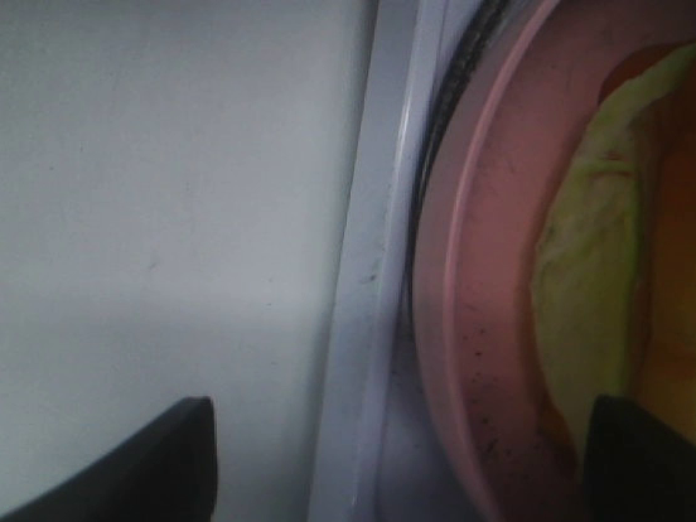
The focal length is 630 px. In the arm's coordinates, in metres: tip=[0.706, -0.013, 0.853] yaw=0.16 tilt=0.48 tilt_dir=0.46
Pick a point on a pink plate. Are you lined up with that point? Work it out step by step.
Pink plate: pixel (526, 106)
Spot straight below the gripper: (250, 303)
Error right in the picture ≈ 0.069 m
Error up in the picture ≈ 0.066 m
Picture right, in the arm's axes = (cos(yaw), sin(yaw)) = (cos(0.16), sin(0.16)) = (0.987, 0.159)
Picture up, in the arm's axes = (-sin(yaw), cos(yaw)) = (-0.159, 0.987)
Move = error right × picture right + error up × picture up = 0.069 × (0.987, 0.159) + 0.066 × (-0.159, 0.987) = (0.058, 0.076) m
New position = tip + move = (0.706, -0.013) + (0.058, 0.076) = (0.764, 0.063) m
Distance to move = √(0.058² + 0.076²) = 0.096 m
Lined up (within 0.02 m)? 0.096 ≥ 0.02, so no
